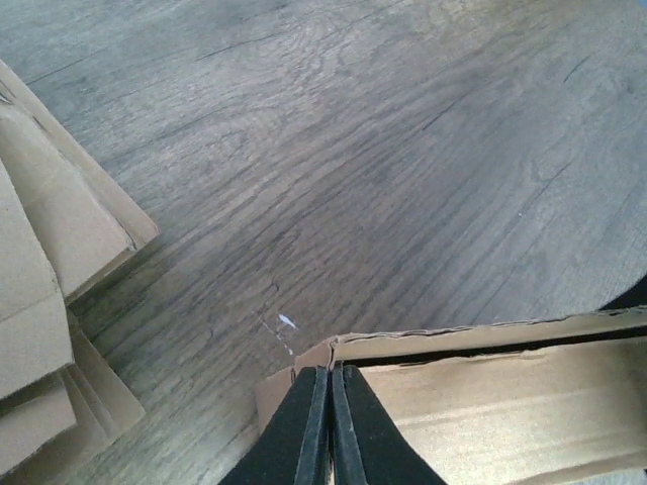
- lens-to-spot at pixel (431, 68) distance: 348 mm
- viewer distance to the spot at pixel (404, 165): 298 mm
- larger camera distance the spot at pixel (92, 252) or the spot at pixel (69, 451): the spot at pixel (92, 252)
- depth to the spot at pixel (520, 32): 406 mm
